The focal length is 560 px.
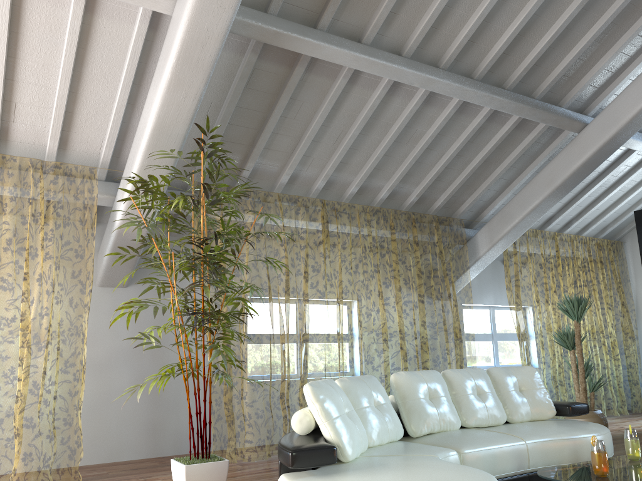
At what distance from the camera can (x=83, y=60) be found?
13.5ft

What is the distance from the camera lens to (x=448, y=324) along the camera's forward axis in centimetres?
1141

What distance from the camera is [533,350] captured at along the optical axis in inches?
502

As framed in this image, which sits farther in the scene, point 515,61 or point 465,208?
point 465,208

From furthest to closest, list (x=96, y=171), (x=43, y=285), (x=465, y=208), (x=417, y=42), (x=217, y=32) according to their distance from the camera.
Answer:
(x=96, y=171) → (x=43, y=285) → (x=465, y=208) → (x=417, y=42) → (x=217, y=32)

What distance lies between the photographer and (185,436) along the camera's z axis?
560cm

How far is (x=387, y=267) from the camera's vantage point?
9.95 metres

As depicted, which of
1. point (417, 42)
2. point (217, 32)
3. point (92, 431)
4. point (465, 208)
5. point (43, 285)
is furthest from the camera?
point (43, 285)

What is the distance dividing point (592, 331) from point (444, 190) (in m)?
15.0

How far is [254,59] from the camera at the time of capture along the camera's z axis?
4.42 m

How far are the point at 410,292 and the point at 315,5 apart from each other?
794 cm

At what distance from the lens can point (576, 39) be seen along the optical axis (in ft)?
17.1

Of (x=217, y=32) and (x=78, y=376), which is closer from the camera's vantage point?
(x=217, y=32)

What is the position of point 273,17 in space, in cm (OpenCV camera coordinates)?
(-35, -165, 411)

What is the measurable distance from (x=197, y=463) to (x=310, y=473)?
127cm

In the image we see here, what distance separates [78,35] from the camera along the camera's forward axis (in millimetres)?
3896

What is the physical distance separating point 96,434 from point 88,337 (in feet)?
2.96

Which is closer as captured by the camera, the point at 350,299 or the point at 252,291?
the point at 252,291

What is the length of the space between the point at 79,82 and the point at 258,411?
23.2 feet

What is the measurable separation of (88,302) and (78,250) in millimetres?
1424

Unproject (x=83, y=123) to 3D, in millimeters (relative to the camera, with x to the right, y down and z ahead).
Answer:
(-1951, -961, 4571)

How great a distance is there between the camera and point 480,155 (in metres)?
6.21

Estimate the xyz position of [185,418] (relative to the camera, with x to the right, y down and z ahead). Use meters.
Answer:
(-1.37, 1.81, 5.63)
